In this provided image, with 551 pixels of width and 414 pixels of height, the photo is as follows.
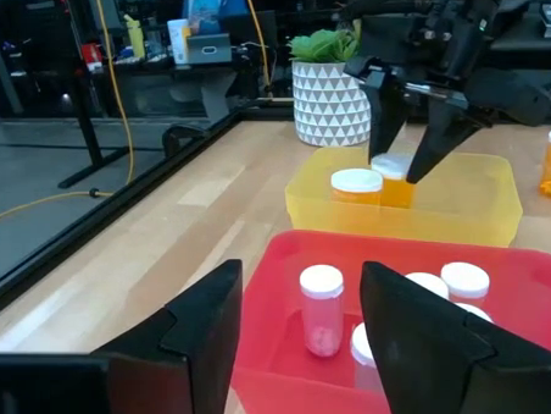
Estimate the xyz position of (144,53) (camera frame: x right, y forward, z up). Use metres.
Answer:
(-0.779, 2.334, 0.913)

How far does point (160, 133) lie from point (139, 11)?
45.44 inches

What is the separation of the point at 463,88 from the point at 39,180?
3.034 m

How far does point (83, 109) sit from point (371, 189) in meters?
2.772

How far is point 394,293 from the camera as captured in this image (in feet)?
0.271

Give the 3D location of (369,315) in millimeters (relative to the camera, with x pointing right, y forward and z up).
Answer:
(23, 95, -26)

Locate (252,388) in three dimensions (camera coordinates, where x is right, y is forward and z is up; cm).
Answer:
(-1.1, 19.7, -9.2)

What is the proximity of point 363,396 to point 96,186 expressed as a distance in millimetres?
2666

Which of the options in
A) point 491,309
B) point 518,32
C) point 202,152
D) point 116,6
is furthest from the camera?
point 116,6

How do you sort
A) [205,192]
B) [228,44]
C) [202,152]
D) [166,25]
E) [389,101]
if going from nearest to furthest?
1. [389,101]
2. [205,192]
3. [202,152]
4. [228,44]
5. [166,25]

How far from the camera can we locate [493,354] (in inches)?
2.31

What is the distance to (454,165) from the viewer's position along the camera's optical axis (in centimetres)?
39.2

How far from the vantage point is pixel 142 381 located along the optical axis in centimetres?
4.4

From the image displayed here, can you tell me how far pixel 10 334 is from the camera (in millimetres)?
309

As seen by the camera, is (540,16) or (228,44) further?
(228,44)

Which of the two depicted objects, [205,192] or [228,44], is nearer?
[205,192]

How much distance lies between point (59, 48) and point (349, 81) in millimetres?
2123

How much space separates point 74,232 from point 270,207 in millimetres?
218

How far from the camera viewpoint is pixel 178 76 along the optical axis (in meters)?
2.146

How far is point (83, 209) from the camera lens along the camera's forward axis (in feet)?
7.458

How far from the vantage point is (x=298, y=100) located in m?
0.624

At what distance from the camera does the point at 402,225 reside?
0.310 metres
